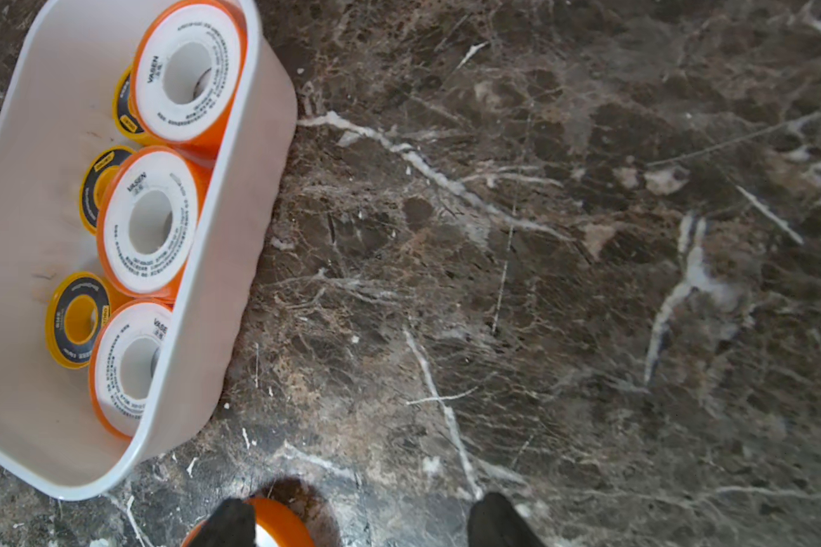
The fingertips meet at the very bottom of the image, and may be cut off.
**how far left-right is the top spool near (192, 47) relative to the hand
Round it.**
I need to move sideways to line up with the top spool near (192, 47), and the move is 0.09 m left.

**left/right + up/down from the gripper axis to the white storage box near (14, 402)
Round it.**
To center the white storage box near (14, 402) on the tool axis, the gripper moves 0.20 m left and 0.08 m down.

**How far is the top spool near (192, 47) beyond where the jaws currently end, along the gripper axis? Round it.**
Only counting the approach direction, the top spool near (192, 47) is forward of the fingertip plane by 0.18 m.

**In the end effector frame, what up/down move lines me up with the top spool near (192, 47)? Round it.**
Seen from the wrist camera, the top spool near (192, 47) sits off the gripper axis vertically, at 0.09 m up.

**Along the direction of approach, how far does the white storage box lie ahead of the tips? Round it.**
The approach-axis offset between the TCP and the white storage box is 0.12 m.

